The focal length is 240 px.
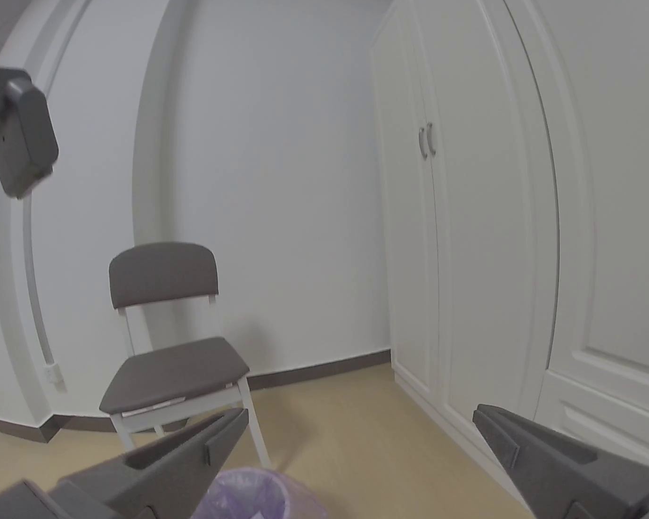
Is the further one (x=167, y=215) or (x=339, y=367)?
(x=339, y=367)

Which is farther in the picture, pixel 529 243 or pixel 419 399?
pixel 419 399

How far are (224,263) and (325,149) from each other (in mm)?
774

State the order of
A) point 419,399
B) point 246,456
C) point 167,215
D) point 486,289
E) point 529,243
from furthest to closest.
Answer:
point 167,215
point 419,399
point 246,456
point 486,289
point 529,243

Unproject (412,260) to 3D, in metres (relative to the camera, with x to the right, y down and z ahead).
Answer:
(0.330, -0.002, 0.881)

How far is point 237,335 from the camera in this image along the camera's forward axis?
1.196 meters

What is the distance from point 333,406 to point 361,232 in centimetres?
89.1

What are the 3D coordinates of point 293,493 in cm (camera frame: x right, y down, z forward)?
(-8.1, 47.4, 36.8)

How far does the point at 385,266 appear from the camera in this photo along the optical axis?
1.341 m

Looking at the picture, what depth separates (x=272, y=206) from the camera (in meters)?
1.219

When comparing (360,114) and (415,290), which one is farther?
(360,114)

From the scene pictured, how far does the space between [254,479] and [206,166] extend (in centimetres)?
127.0

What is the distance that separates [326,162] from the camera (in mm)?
1262

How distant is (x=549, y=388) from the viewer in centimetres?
32.6

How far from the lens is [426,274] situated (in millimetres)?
795

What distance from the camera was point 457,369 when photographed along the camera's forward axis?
0.642 metres

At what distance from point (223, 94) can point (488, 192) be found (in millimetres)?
1335

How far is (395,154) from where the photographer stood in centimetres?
93.2

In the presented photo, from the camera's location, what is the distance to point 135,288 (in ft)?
2.399

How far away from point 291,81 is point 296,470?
69.93 inches

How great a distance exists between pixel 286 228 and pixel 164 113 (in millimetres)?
916

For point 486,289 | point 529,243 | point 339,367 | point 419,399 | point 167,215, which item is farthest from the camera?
point 339,367

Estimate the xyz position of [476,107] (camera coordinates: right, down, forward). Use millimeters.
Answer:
(364, -396, 492)
